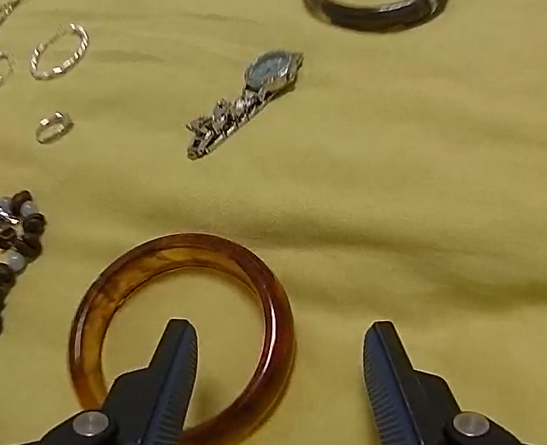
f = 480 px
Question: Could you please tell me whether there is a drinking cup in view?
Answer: No, there is no drinking cup in view.

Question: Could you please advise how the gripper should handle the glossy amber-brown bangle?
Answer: Grip its rim gently.

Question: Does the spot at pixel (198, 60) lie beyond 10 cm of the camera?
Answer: yes

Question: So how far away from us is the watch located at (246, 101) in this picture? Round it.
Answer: 19 cm

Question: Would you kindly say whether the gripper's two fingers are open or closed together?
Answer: The gripper's fingers are open, with a gap between them.

